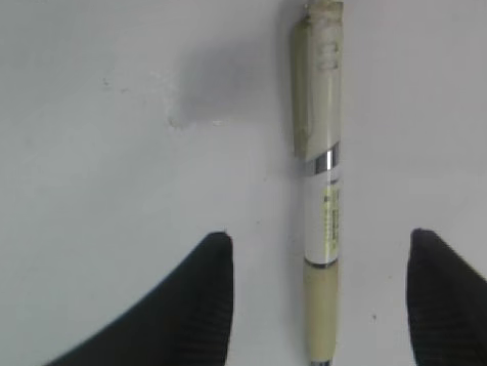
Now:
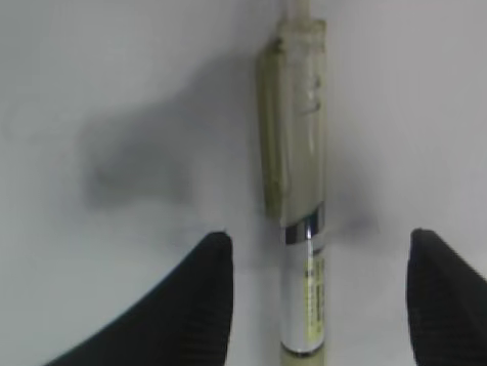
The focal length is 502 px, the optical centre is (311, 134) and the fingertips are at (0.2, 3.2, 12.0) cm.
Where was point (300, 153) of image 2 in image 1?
[321, 102]
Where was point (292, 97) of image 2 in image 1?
[316, 59]
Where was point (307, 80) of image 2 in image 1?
[328, 46]
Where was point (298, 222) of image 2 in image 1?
[319, 157]
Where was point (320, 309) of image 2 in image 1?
[335, 229]
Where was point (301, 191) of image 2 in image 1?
[322, 132]
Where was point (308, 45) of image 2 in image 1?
[329, 20]
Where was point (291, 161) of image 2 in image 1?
[314, 108]
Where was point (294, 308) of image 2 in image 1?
[314, 227]
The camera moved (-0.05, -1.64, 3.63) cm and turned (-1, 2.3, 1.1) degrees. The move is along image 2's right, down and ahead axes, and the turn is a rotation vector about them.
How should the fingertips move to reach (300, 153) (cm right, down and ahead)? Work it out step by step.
Match in image 1: (321, 102)
Lens distortion: small
Without the rotation = (321, 102) rotated by (1, -2.3, -1.1) degrees = (300, 93)
Parallax in y = 93 - 153 = -60 px
Pixels from centre = 93 - 134 = -41 px
Depth = (focal length × move down - pixels from centre × move ahead) / parallax = (502 × (-1.64) - (-41) × 3.63) / (-60) = (-823.28 - (-148.83)) / (-60) = -674.45 / (-60) = 11.2 cm
Right of the camera = (x - centre x) × depth / focal length = (300 - 311) × 11.2 / 502 = -0.2 cm
Down from the camera = (y - centre y) × depth / focal length = (153 - 134) × 11.2 / 502 = 0.4 cm
Offset = (right, down, depth) - fingertips = (-0.2, 0.4, 11.2) - (0.2, 3.2, 12.0) = (-0.4, -2.8, -0.8) cm
Would the fingertips close on that exact spot? no
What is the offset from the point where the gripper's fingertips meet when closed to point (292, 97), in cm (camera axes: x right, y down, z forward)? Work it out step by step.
Match in image 1: (316, 59)
Lens distortion: small
Without the rotation = (316, 59) rotated by (1, -2.3, -1.1) degrees = (294, 50)
Parallax in y = 50 - 97 = -47 px
Pixels from centre = 50 - 134 = -84 px
Depth = (focal length × move down - pixels from centre × move ahead) / parallax = (502 × (-1.64) - (-84) × 3.63) / (-47) = (-823.28 - (-304.92)) / (-47) = -518.36 / (-47) = 11.0 cm
Right of the camera = (x - centre x) × depth / focal length = (292 - 311) × 11.0 / 502 = -0.4 cm
Down from the camera = (y - centre y) × depth / focal length = (97 - 134) × 11.0 / 502 = -0.8 cm
Offset = (right, down, depth) - fingertips = (-0.4, -0.8, 11.0) - (0.2, 3.2, 12.0) = (-0.6, -4.0, -1.0) cm
Would the fingertips close on that exact spot? no
